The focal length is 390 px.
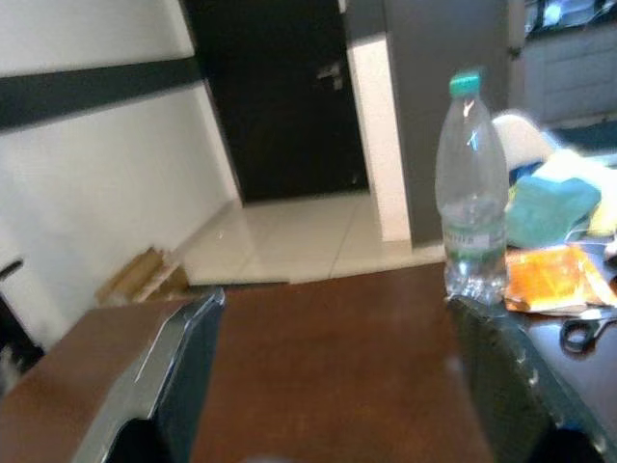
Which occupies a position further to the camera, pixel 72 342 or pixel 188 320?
pixel 72 342

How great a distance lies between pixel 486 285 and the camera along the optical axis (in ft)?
1.619

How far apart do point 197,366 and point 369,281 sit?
21.91 inches

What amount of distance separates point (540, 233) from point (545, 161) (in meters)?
0.311

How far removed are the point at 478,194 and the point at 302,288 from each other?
330 mm

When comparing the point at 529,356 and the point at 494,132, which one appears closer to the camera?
the point at 529,356

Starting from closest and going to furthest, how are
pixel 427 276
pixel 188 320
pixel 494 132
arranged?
pixel 188 320, pixel 494 132, pixel 427 276

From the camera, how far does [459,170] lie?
44.7cm

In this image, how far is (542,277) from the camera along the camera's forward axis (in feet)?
1.746

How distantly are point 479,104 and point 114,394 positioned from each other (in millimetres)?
439

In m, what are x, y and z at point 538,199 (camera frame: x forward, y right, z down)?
(1.081, 0.613, -0.080)

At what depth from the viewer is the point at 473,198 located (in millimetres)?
447

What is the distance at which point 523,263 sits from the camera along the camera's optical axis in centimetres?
56.7

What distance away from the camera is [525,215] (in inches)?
42.59

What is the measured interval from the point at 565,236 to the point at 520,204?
16.4 cm

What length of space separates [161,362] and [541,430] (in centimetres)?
7.0

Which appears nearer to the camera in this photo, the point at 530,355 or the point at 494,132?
the point at 530,355

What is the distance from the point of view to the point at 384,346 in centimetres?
49.3

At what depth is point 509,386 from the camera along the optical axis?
0.078 m

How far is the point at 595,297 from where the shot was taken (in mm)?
476

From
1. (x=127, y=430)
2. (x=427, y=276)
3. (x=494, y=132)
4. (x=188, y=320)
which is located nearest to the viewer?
(x=127, y=430)

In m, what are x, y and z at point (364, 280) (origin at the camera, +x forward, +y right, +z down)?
(0.635, 0.081, 0.083)

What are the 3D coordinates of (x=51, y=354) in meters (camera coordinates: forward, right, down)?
(0.669, -0.450, 0.216)
